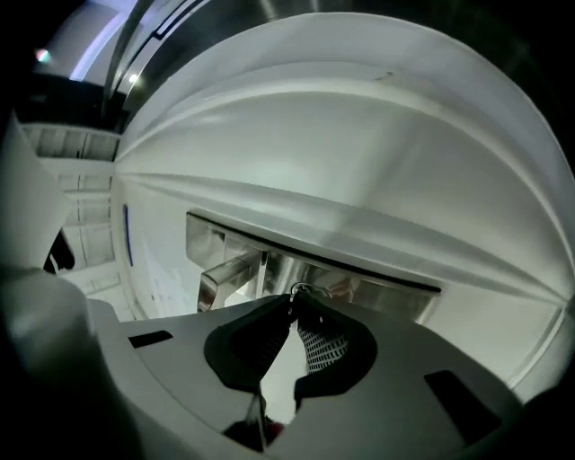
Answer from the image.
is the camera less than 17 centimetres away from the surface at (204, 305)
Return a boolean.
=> true
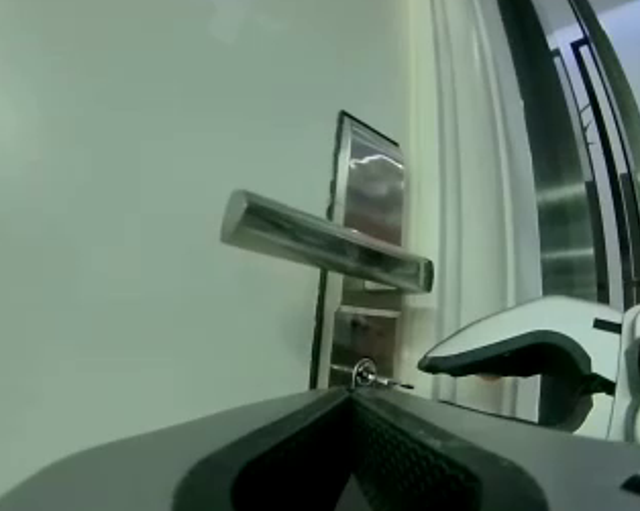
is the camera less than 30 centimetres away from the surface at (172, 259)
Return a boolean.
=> true
